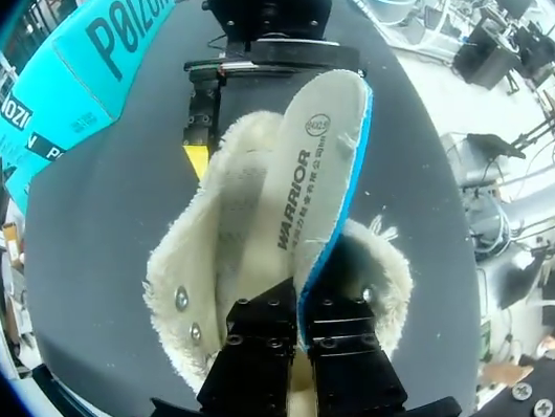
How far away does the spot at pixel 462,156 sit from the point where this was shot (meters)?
approximately 0.632 meters
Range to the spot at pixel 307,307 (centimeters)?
approximately 8.7 centimeters
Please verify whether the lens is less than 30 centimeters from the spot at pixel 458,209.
yes
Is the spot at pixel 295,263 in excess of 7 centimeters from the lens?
yes
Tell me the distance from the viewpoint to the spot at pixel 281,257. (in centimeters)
approximately 11.1 centimeters
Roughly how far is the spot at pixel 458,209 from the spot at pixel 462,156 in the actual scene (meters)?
approximately 0.747 meters
